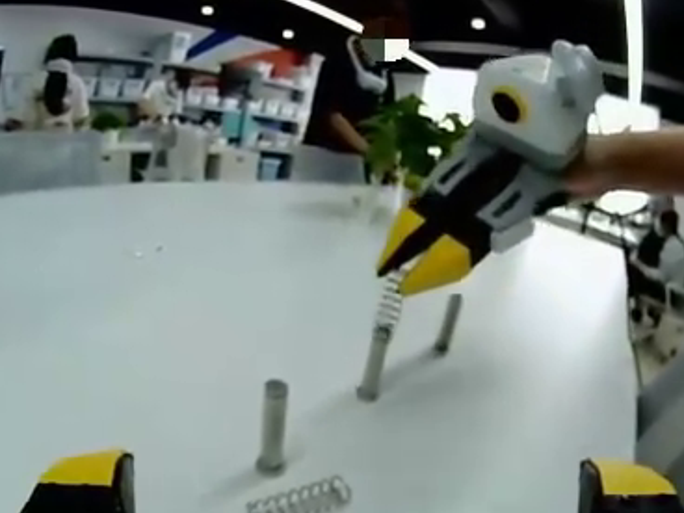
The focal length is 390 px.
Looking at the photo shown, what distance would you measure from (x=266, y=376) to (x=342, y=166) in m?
1.45

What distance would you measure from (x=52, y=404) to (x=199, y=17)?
518.7 cm

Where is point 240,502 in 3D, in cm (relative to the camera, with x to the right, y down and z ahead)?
(-5.4, 12.4, 16.8)

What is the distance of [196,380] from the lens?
262mm

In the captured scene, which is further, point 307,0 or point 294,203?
point 307,0

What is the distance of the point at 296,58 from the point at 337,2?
1.12 meters

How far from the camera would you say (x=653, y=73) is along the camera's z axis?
3.08 m

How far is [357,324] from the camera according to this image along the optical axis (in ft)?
1.30

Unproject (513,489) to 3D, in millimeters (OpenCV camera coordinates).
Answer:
(104, 143, 195)

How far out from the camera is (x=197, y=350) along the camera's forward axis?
0.983 ft

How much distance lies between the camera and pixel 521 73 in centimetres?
20.3

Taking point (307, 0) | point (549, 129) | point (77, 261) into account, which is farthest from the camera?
point (307, 0)

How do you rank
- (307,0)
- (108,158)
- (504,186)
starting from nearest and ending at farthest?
(504,186) → (108,158) → (307,0)

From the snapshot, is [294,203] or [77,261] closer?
[77,261]

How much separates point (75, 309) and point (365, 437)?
0.965 feet

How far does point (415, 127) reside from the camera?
0.91 metres

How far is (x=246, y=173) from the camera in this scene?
3.28 metres

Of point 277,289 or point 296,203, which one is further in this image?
point 296,203

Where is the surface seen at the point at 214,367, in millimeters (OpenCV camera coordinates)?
(-98, 83, 283)

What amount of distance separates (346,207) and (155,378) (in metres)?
0.91

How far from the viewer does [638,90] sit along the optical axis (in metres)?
3.28

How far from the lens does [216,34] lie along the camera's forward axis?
4269 mm

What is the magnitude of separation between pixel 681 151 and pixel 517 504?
0.976 feet
